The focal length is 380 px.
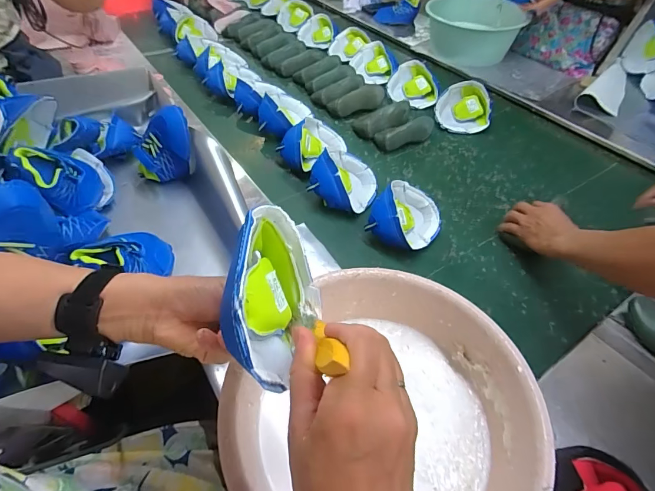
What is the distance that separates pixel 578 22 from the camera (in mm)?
1155

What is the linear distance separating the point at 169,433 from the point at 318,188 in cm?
47.6

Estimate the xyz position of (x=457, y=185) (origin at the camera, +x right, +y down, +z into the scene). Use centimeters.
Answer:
(29.2, -13.4, 84.3)

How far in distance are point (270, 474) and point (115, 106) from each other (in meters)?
0.804

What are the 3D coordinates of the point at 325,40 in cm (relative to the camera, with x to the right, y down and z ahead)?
(-0.7, -71.7, 131.6)

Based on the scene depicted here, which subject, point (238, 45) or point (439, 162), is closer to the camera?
point (439, 162)

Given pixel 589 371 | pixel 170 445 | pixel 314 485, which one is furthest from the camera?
pixel 589 371

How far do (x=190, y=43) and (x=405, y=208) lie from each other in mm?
944

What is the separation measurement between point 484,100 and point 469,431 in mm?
854

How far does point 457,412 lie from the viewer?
1.438 ft

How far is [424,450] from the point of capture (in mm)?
404

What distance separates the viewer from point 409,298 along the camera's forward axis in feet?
1.555

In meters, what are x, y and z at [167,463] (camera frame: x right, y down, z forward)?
(-0.192, 0.262, 0.451)

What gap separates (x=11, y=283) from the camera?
0.307 metres

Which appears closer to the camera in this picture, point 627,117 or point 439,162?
point 439,162

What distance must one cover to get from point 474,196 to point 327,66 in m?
0.614

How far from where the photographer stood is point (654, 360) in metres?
0.543

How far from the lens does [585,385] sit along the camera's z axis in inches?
20.46

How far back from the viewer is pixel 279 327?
317 mm

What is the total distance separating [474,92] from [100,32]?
116.9 centimetres

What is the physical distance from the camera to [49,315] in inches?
12.50

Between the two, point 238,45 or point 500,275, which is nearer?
point 500,275

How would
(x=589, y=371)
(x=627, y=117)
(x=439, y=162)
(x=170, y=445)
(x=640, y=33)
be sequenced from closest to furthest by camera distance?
1. (x=170, y=445)
2. (x=589, y=371)
3. (x=439, y=162)
4. (x=627, y=117)
5. (x=640, y=33)
